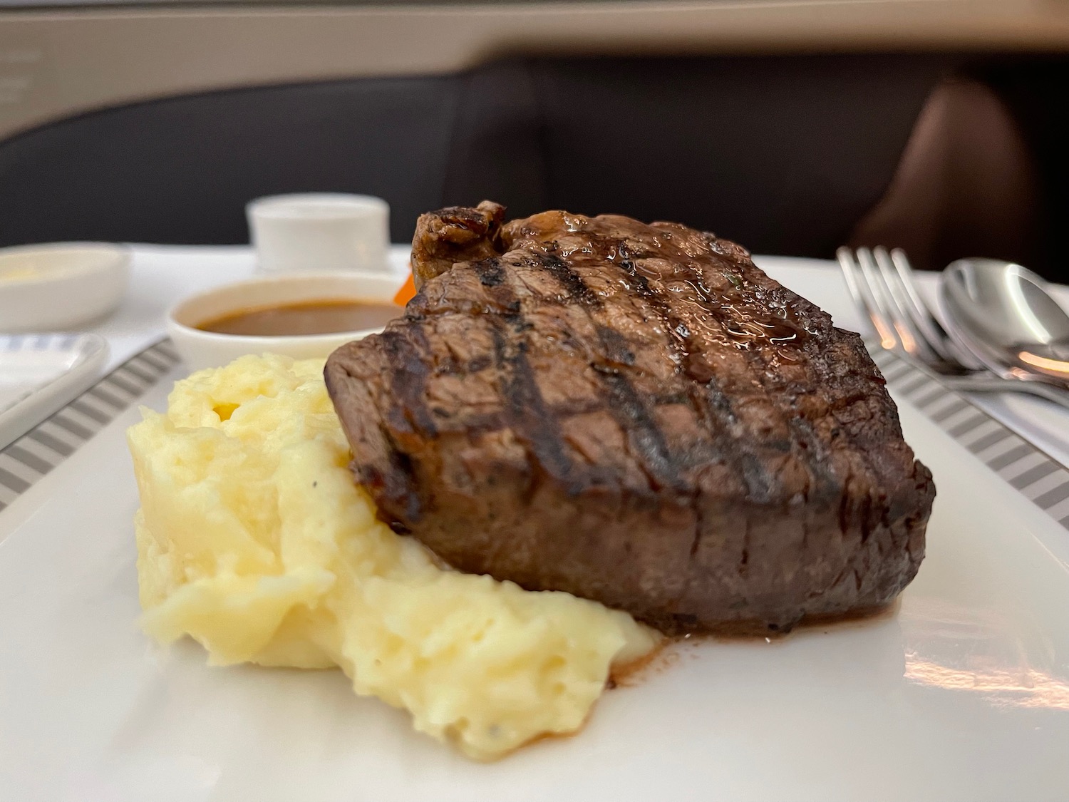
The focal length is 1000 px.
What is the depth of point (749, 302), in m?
0.193
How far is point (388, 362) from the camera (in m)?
0.173
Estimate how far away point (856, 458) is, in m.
0.171
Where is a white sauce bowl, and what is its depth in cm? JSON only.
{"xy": [269, 296], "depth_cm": 27.4}
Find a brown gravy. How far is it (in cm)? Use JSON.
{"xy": [306, 318], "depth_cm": 27.0}
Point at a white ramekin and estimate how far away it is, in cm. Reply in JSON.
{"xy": [320, 232], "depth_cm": 32.6}
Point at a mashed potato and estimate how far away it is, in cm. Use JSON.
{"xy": [342, 570], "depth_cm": 16.6}
